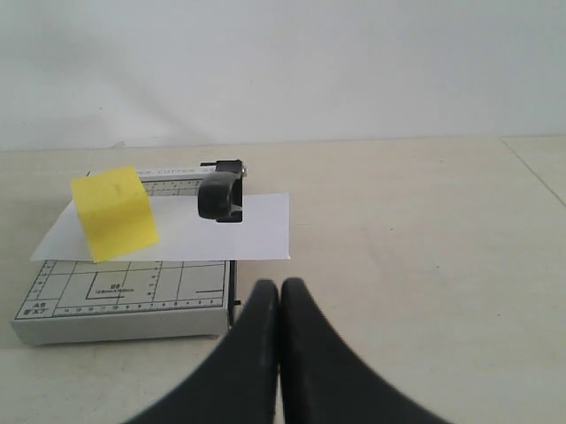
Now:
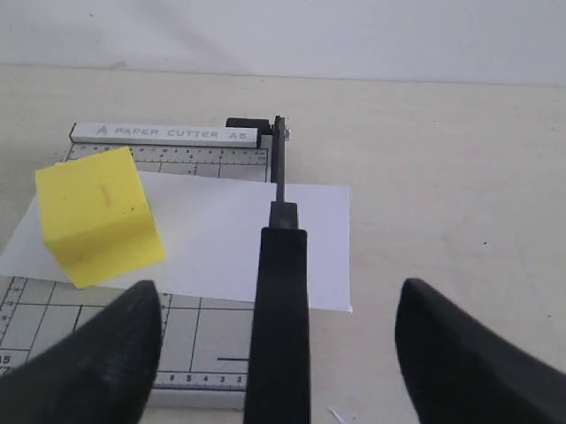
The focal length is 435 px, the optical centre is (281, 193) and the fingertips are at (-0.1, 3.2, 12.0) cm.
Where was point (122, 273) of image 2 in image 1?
[127, 251]
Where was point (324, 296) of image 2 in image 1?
[269, 252]
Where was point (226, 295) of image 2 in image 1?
[201, 258]
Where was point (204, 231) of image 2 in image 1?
[185, 225]
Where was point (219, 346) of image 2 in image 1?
[197, 285]
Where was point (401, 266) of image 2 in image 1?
[330, 243]
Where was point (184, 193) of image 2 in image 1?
[170, 206]
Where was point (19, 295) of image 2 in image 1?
[50, 270]
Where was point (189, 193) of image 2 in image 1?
[174, 206]
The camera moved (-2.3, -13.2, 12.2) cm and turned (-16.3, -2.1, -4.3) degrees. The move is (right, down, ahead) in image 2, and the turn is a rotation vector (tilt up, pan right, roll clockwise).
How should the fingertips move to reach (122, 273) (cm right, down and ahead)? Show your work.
Same point in image 1: (127, 251)
Lens distortion: small
Corrected for the turn = (127, 251) rotated by (16.3, 2.1, 4.3) degrees = (145, 115)
Disparity in y = 115 - 273 = -158 px
Pixels from centre = 115 - 193 = -78 px
Depth = (focal length * move down - pixels from centre * move ahead) / disparity = (435 * (-13.2) - (-78) * 12.2) / (-158) = (-5742 - (-951.6)) / (-158) = -4790.4 / (-158) = 30.3 cm
Right of the camera = (x - centre x) * depth / focal length = (122 - 281) * 30.3 / 435 = -11.1 cm
Down from the camera = (y - centre y) * depth / focal length = (273 - 193) * 30.3 / 435 = 5.6 cm
Offset = (right, down, depth) - fingertips = (-11.1, 5.6, 30.3) - (-0.1, 3.2, 12.0) = (-11.0, 2.4, 18.3) cm
Between the fingers? no
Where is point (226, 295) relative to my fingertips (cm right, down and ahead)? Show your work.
Same point in image 1: (201, 258)
Lens distortion: small
Corrected for the turn = (201, 258) rotated by (16.3, 2.1, 4.3) degrees = (218, 128)
Disparity in y = 128 - 295 = -167 px
Pixels from centre = 128 - 193 = -65 px
Depth = (focal length * move down - pixels from centre * move ahead) / disparity = (435 * (-13.2) - (-65) * 12.2) / (-167) = (-5742 - (-793)) / (-167) = -4949 / (-167) = 29.6 cm
Right of the camera = (x - centre x) * depth / focal length = (226 - 281) * 29.6 / 435 = -3.7 cm
Down from the camera = (y - centre y) * depth / focal length = (295 - 193) * 29.6 / 435 = 6.9 cm
Offset = (right, down, depth) - fingertips = (-3.7, 6.9, 29.6) - (-0.1, 3.2, 12.0) = (-3.6, 3.7, 17.6) cm
Between the fingers? no
